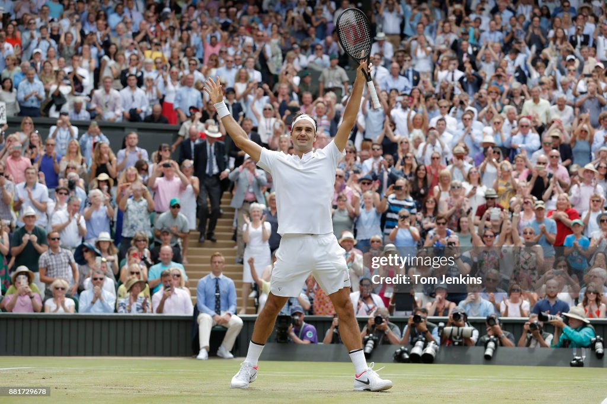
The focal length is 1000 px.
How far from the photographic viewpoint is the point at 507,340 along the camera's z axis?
531 inches

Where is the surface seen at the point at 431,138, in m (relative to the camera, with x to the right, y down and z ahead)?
(2.48, -1.24, 19.45)

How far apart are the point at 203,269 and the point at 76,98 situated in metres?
5.20

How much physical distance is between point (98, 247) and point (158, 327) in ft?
7.61

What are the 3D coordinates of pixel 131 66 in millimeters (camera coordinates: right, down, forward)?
(-3673, -2911, 21422)

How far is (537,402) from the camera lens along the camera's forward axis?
22.8 ft

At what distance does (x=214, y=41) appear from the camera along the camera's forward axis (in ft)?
76.8

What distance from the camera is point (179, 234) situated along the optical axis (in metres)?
17.5

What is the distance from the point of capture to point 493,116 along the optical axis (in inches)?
806

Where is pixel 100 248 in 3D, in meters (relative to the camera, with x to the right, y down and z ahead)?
(-3.38, 0.78, 16.67)

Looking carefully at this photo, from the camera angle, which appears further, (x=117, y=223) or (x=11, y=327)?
(x=117, y=223)

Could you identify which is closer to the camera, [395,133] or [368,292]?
[368,292]

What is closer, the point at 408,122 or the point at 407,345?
the point at 407,345

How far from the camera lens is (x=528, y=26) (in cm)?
2522

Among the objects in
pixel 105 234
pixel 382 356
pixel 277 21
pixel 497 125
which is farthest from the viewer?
pixel 277 21

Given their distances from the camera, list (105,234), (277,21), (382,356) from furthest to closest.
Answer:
1. (277,21)
2. (105,234)
3. (382,356)

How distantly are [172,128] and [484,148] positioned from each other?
6471 millimetres

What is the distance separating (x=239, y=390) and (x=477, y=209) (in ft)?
34.9

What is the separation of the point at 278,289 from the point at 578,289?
7.95 m

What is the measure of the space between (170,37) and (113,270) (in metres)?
8.53

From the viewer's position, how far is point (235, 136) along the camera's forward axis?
8.20 meters

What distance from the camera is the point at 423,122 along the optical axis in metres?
20.4

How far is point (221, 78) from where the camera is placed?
70.7ft
